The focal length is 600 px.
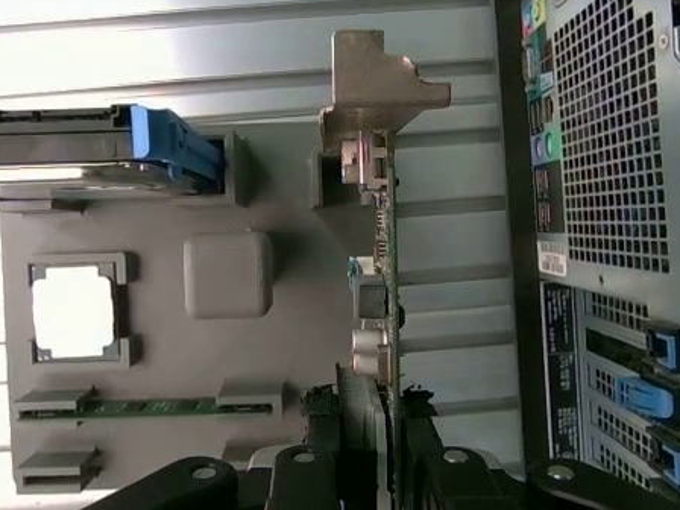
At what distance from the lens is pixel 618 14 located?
0.226m

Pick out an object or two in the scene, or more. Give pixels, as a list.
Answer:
- gpu (377, 249)

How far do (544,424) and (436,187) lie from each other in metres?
0.148

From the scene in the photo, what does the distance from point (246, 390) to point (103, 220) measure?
4.97 inches

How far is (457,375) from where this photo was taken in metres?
0.356

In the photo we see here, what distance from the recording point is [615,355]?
297 millimetres

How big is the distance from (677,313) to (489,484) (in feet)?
0.470

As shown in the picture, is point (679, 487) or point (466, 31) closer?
point (679, 487)

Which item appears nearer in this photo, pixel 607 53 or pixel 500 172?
pixel 607 53

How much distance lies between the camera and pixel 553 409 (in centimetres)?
34.1

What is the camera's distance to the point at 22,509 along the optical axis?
35.6cm

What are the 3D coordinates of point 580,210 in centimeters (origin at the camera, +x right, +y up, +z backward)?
(11.2, 2.1, -27.9)

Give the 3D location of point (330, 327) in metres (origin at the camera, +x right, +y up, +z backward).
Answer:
(-0.006, -0.041, -0.346)

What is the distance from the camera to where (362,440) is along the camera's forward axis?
132 millimetres

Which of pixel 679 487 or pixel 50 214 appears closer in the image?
pixel 679 487

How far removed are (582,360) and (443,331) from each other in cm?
7.8

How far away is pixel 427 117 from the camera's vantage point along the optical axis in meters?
0.346

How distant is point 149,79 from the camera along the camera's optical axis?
1.122ft
